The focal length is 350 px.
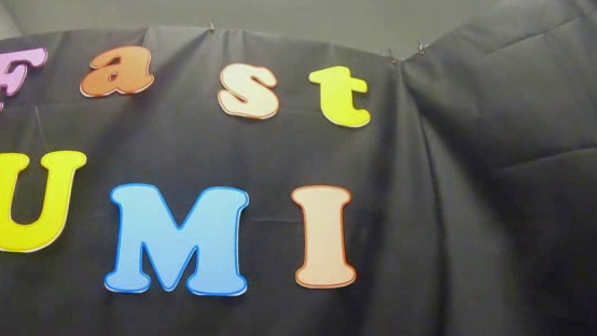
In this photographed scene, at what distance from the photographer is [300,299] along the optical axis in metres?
0.832

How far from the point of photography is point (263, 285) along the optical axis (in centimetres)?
82.2

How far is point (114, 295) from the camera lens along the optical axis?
0.705 meters

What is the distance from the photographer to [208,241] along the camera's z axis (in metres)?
0.830

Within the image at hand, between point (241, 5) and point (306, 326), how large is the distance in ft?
7.560

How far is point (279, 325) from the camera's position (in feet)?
2.584

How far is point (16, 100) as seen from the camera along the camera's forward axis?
32.87 inches

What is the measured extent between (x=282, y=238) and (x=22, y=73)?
106.8cm

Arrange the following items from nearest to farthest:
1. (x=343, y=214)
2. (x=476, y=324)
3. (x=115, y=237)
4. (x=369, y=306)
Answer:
1. (x=476, y=324)
2. (x=115, y=237)
3. (x=369, y=306)
4. (x=343, y=214)

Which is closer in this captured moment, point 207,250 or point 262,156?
point 207,250

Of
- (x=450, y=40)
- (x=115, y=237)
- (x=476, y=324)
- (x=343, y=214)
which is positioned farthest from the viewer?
(x=450, y=40)

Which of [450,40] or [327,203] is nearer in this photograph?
[327,203]

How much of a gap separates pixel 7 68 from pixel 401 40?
2.451 meters

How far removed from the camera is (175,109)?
0.982 m

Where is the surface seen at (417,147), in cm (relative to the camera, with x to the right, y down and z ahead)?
(39.8, -9.7, 111.9)

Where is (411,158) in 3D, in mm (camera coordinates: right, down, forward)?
(367, -50, 1098)

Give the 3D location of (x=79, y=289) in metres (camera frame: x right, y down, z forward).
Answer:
(-0.544, 0.324, 0.683)

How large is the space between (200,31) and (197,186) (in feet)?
2.314

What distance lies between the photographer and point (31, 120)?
83.4 cm

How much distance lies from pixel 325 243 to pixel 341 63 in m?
0.775

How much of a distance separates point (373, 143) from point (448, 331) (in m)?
0.668

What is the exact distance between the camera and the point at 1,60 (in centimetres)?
86.5

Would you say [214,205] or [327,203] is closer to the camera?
[214,205]
